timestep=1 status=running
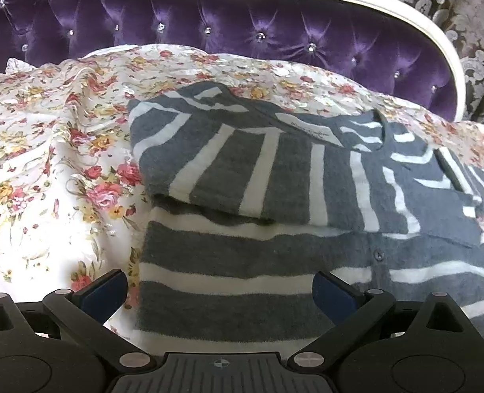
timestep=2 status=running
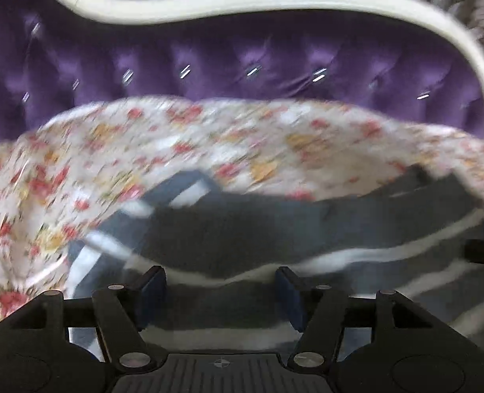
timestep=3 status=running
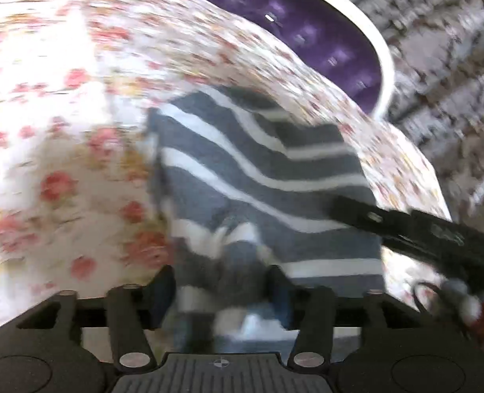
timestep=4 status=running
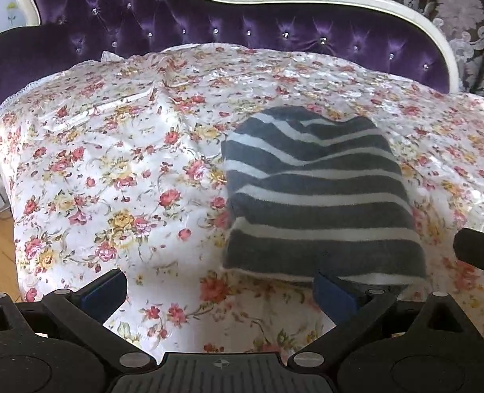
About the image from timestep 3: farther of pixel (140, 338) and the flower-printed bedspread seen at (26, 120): the flower-printed bedspread seen at (26, 120)
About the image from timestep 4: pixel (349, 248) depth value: 18.8cm
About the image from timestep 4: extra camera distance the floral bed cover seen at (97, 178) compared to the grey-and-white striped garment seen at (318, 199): 9.7cm
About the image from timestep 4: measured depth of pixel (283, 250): 18.3cm
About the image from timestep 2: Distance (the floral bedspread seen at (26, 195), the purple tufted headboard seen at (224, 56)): 30.3cm
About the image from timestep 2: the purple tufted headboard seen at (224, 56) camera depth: 37.5cm
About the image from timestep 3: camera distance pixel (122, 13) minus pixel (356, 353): 22.1cm
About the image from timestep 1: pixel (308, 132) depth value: 29.8cm
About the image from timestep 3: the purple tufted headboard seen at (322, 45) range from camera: 59.8cm
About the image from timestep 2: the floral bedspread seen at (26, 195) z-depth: 21.5cm
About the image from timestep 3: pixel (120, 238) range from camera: 16.0cm
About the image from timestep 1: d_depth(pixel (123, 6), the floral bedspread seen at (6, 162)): 23.5cm
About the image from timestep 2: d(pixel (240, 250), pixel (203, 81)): 29.7cm
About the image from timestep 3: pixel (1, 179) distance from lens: 13.6cm
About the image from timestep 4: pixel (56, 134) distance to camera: 39.0cm
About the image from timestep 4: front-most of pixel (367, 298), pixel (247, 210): pixel (367, 298)
